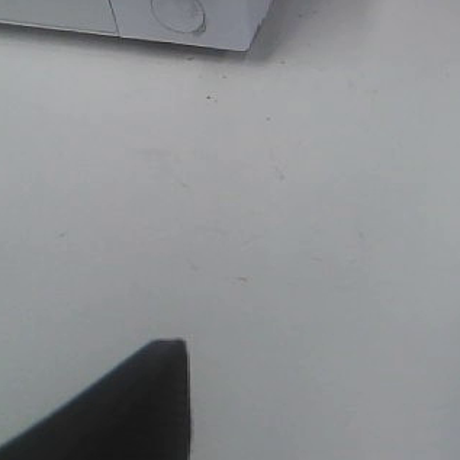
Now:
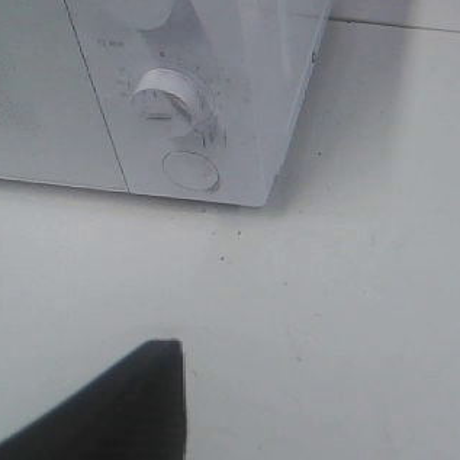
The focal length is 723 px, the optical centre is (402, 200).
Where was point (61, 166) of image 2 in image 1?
[55, 7]
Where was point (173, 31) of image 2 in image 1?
out of view
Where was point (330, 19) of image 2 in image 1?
out of view
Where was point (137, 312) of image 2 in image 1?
[129, 138]
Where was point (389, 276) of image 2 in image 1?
[365, 115]
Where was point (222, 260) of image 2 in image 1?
[208, 99]
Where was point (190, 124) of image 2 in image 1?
out of view
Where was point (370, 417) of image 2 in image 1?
[346, 223]
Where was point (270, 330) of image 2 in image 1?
[254, 154]
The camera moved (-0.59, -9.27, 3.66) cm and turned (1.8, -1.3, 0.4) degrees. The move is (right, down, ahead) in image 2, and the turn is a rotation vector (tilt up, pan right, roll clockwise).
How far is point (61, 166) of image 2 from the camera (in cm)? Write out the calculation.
Match in image 1: (55, 7)
Lens distortion: small
Without the rotation = (55, 7) rotated by (-1.8, 1.3, -0.4) degrees = (76, 35)
Shift in y = 35 - 166 = -131 px
Pixels from centre = 35 - 200 = -165 px
Depth = (focal length * move down - pixels from centre * move ahead) / shift = (723 * (-9.27) - (-165) * 3.66) / (-131) = (-6702.21 - (-603.9)) / (-131) = -6098.31 / (-131) = 46.6 cm
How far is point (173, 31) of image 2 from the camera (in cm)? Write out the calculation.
Match in image 1: out of view, so can't triangulate
Depth: about 38.1 cm
